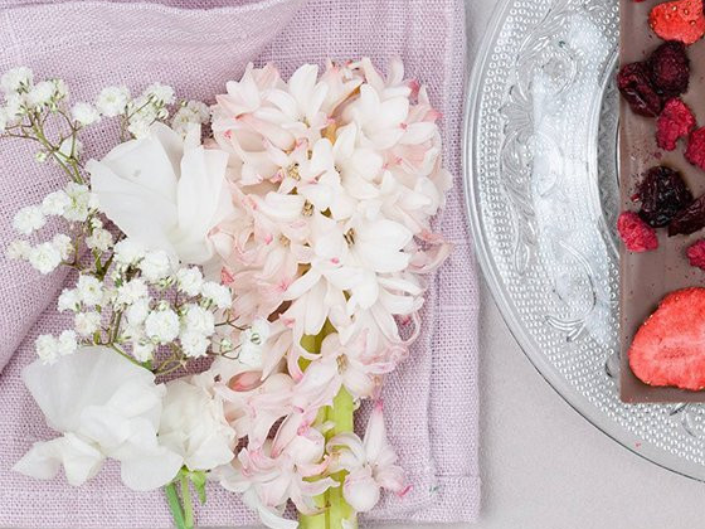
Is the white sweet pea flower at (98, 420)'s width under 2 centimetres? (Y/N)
N
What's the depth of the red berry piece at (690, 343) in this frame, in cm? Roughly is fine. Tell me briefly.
Somewhere near 44 centimetres.
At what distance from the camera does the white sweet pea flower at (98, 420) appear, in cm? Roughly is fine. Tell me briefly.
It's about 40 centimetres away.
